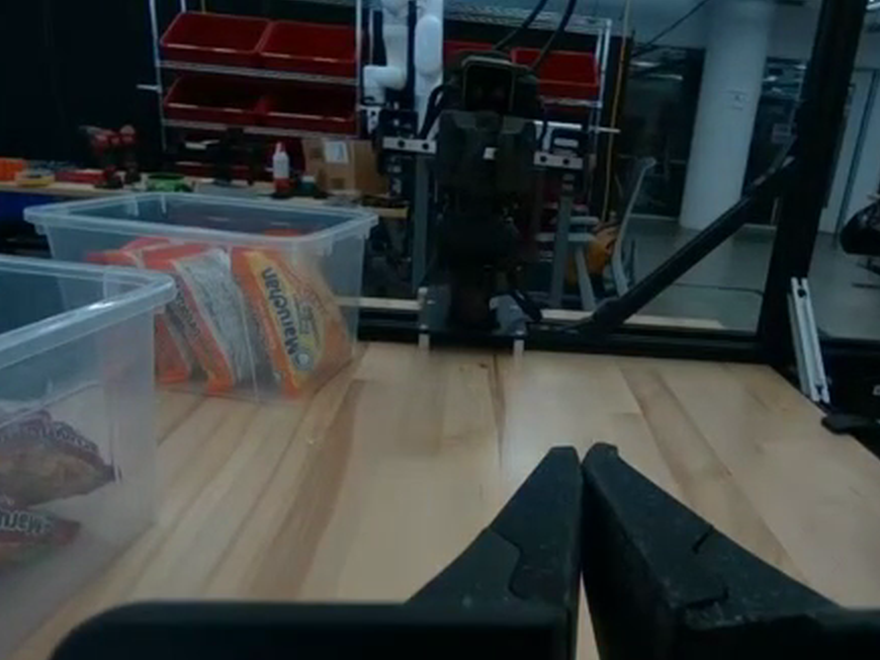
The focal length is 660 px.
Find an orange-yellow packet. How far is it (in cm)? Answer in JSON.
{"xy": [288, 292], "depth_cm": 53.1}
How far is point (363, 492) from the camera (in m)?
0.451
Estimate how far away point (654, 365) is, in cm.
75.7
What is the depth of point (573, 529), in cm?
7.5
